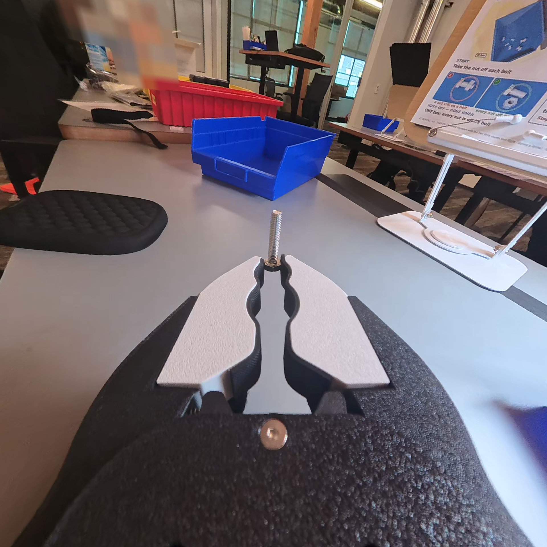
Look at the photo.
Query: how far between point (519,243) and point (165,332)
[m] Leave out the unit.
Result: 3.239
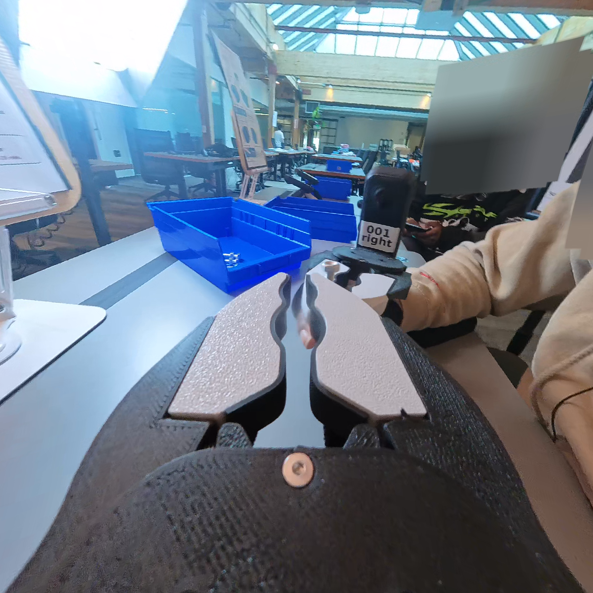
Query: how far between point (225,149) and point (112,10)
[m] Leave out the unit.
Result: 3.729
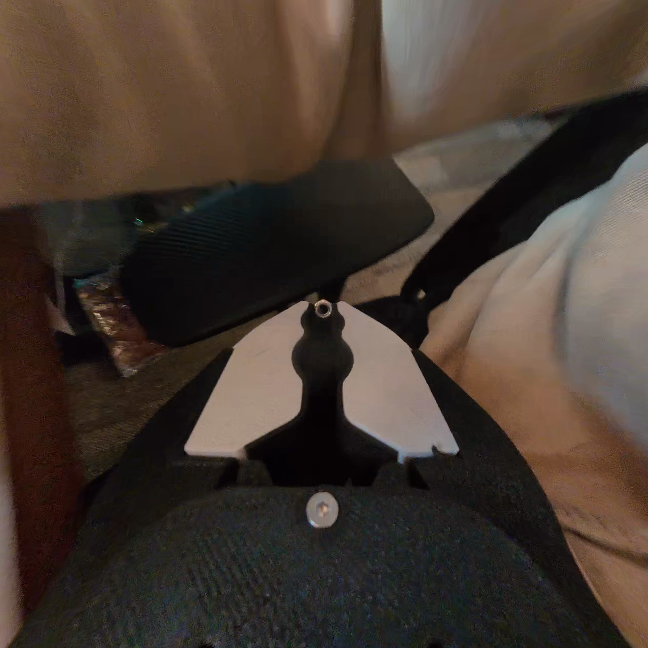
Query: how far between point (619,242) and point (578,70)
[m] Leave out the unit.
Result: 0.064
